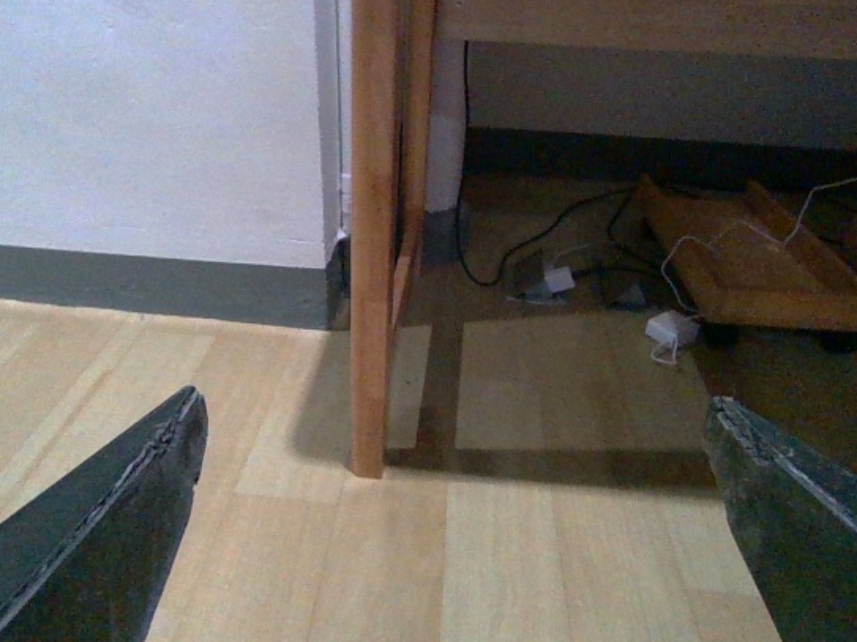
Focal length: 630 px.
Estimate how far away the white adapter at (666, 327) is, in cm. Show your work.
Physical span ≈ 7.3 cm
Edge pixels: (647, 321), (695, 337)
Apparent span = sqrt((695 - 647)^2 + (337 - 321)^2) = 51 px
Depth = focal length * physical span / apparent span = 630 * 7.3 / 51 = 90.2 cm
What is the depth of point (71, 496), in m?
0.07
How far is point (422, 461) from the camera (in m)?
0.75
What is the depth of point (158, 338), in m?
0.94
